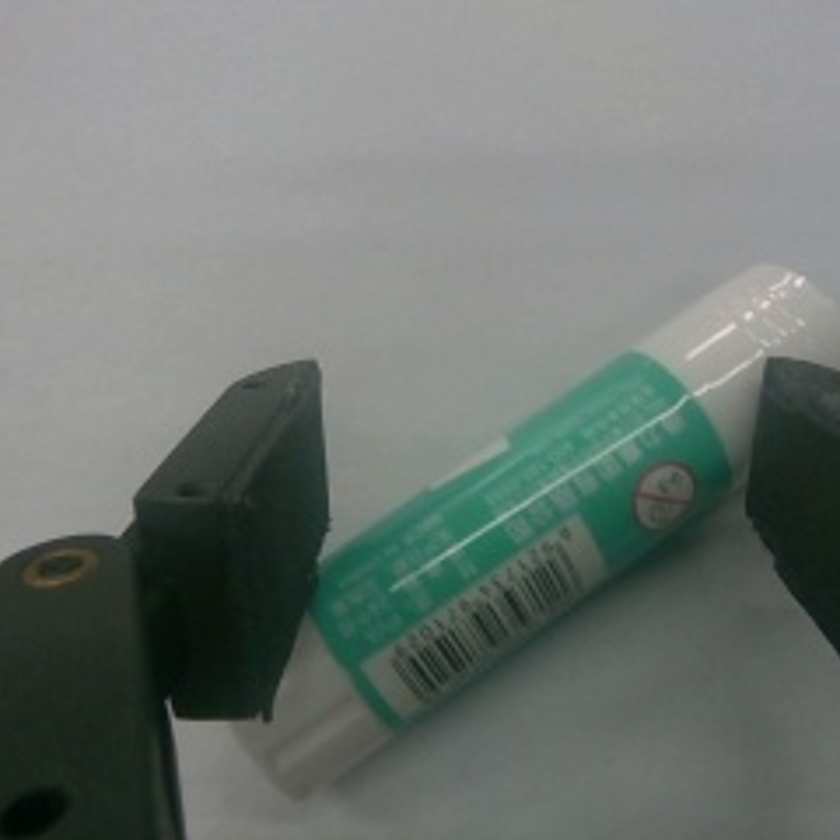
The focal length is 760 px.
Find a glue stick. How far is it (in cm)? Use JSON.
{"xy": [565, 498], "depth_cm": 10.6}
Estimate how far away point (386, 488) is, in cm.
12.8
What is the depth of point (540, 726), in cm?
11.2
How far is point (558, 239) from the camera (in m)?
0.146
